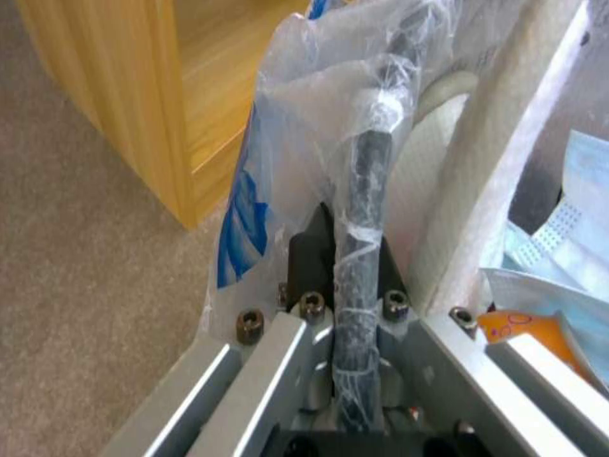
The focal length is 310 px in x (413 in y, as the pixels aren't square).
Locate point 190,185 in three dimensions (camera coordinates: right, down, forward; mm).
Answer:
(-158, -45, 430)

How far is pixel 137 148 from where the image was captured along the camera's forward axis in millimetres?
454

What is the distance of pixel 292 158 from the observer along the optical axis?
0.458 feet

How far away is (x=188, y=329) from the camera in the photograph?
1.378 feet

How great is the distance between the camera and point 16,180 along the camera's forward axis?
0.463m

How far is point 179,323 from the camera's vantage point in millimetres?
422

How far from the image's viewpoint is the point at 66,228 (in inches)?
17.57

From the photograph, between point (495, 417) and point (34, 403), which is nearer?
point (495, 417)

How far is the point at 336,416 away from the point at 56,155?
1.925ft

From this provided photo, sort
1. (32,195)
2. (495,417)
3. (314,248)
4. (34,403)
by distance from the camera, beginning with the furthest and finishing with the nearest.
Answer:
(32,195)
(34,403)
(314,248)
(495,417)

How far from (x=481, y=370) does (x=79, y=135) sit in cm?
63.0

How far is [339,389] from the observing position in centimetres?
9.7

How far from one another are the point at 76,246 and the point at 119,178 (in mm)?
106

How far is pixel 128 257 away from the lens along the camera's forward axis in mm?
447

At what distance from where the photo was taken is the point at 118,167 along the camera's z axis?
1.669 ft

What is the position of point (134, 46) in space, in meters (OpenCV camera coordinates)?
(-0.184, -0.147, 0.333)

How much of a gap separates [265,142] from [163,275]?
0.361 m

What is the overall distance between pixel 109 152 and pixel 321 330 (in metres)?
0.550

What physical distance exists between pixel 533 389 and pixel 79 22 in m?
0.515

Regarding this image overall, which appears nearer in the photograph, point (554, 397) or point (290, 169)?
point (554, 397)

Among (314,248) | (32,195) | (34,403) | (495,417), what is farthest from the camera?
(32,195)

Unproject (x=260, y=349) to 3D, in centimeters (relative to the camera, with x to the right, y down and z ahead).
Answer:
(-1.2, 2.4, 8.3)

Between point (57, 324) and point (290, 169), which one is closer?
point (290, 169)
